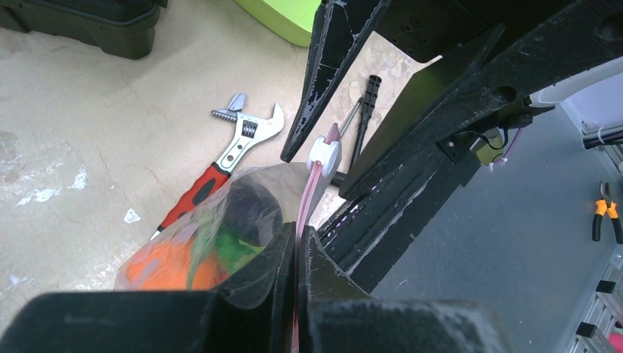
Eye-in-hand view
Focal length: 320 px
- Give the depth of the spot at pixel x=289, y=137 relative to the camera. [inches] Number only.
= 5.4
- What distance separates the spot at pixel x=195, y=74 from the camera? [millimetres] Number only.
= 435
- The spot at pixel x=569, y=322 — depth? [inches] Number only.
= 24.6
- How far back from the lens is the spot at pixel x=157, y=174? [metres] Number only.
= 0.399
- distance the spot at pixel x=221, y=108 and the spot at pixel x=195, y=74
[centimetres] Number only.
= 5.8
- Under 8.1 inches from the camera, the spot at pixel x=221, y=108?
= no
